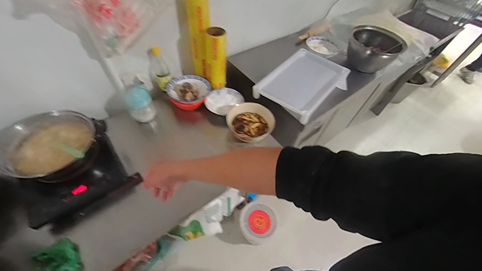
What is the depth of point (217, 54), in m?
0.923
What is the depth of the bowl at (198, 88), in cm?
98.3
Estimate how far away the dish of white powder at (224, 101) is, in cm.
100.7
